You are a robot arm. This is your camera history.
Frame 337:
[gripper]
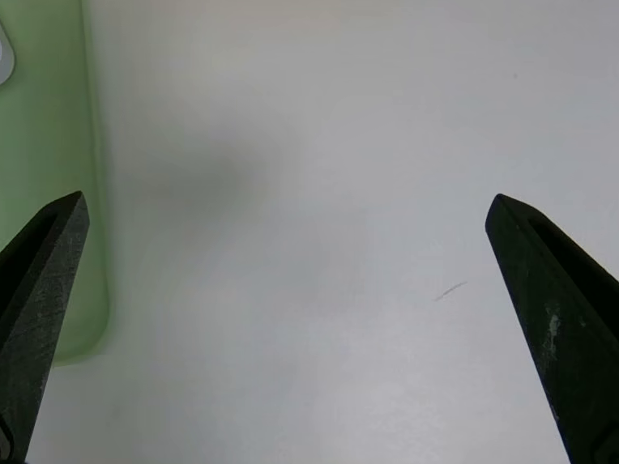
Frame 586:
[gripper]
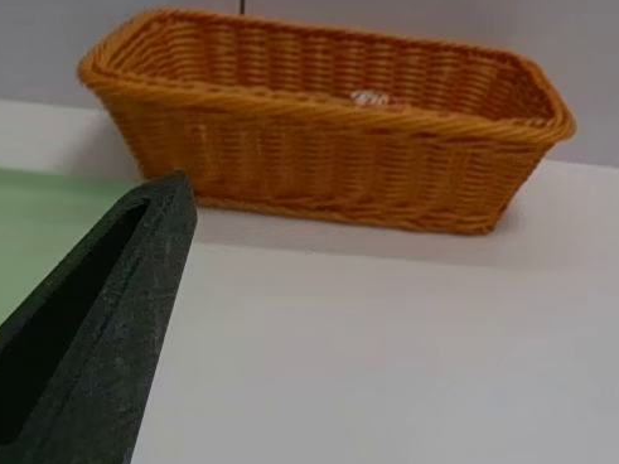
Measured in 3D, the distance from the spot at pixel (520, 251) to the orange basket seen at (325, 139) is 14.0 centimetres.
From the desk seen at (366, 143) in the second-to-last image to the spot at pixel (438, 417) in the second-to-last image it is 16.8 centimetres.
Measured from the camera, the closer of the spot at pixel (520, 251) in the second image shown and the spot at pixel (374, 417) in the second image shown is the spot at pixel (374, 417) in the second image shown.
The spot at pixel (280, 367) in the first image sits 31.1 centimetres from the camera.
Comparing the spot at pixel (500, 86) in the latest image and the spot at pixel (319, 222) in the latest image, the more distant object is the spot at pixel (500, 86) in the latest image.
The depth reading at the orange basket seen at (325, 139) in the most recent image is 47.0 centimetres.
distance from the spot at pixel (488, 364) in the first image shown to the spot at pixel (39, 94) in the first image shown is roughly 31.4 centimetres
